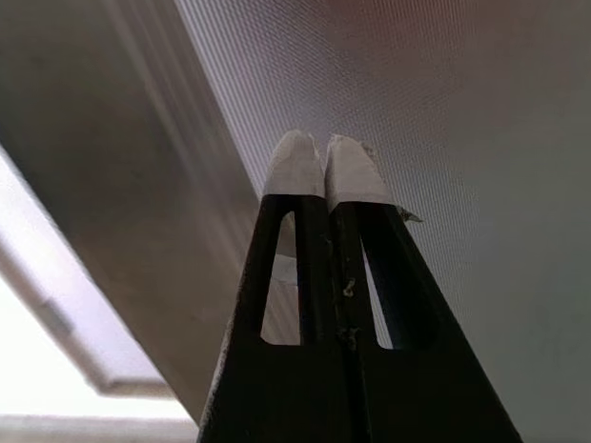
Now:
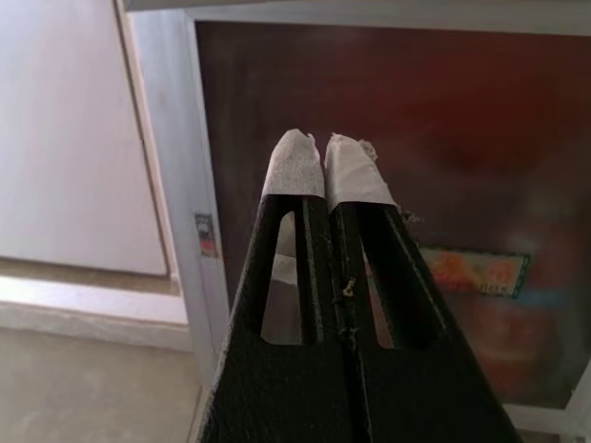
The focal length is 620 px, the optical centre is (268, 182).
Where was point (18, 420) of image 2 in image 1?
out of view
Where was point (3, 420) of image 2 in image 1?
out of view
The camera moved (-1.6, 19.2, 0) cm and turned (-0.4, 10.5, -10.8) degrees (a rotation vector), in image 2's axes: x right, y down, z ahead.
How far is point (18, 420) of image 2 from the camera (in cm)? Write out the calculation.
Match in image 1: out of view, so can't triangulate
Depth ≈ 122.5 cm
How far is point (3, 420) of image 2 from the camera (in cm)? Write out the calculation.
Match in image 1: out of view, so can't triangulate
Depth ≈ 122.6 cm
